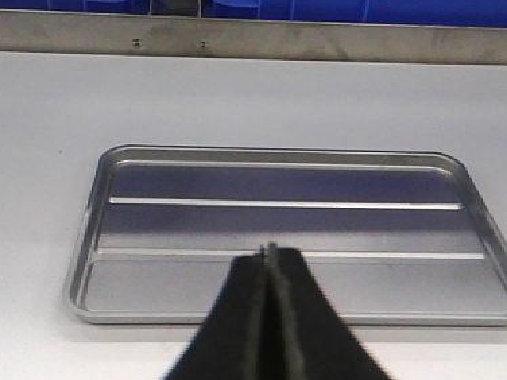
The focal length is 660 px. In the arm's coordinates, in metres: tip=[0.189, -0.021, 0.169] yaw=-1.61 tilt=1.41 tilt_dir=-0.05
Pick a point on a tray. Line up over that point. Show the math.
Tray: at (399, 240)
Spot straight below the gripper: below the picture
Gap right in the picture ≈ 0.083 m
Gap up in the picture ≈ 0.215 m
Picture right, in the arm's axes = (cos(yaw), sin(yaw)) = (cos(-1.61), sin(-1.61)) = (-0.039, -0.999)
Picture up, in the arm's axes = (-sin(yaw), cos(yaw)) = (0.999, -0.039)
Move = gap right · picture right + gap up · picture up = 0.083 · (-0.039, -0.999) + 0.215 · (0.999, -0.039) = (0.212, -0.091) m
Target = tip + move = (0.189, -0.021) + (0.212, -0.091) = (0.401, -0.112) m
Length of the move = √(0.212² + (-0.091)²) = 0.231 m
Already lined up (within 0.02 m)? 0.231 ≥ 0.02, so no
